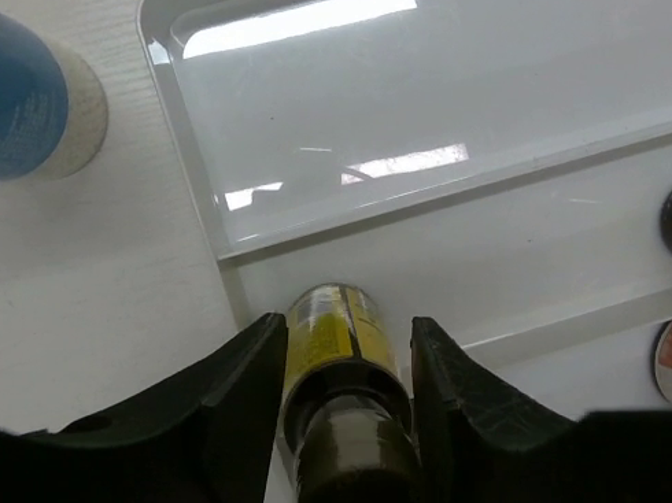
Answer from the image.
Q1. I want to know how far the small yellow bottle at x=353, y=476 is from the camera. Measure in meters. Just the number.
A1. 0.089

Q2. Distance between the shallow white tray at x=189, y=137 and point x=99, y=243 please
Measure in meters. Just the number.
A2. 0.063

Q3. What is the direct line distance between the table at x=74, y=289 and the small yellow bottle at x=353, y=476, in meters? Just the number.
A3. 0.202

